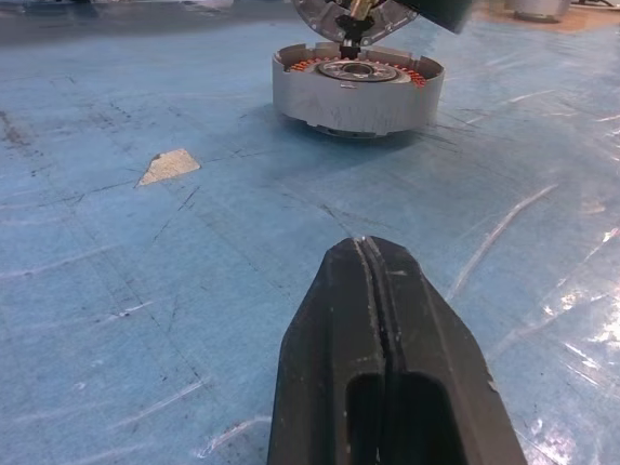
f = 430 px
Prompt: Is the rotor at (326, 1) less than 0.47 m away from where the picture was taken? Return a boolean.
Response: true

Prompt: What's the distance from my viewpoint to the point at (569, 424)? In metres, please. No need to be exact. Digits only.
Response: 0.10

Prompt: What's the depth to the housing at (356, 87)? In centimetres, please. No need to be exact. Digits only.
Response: 20

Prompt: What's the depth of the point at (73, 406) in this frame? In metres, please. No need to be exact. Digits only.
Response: 0.10

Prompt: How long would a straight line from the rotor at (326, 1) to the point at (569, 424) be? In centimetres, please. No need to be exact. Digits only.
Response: 25

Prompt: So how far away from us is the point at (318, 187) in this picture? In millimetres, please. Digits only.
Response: 182

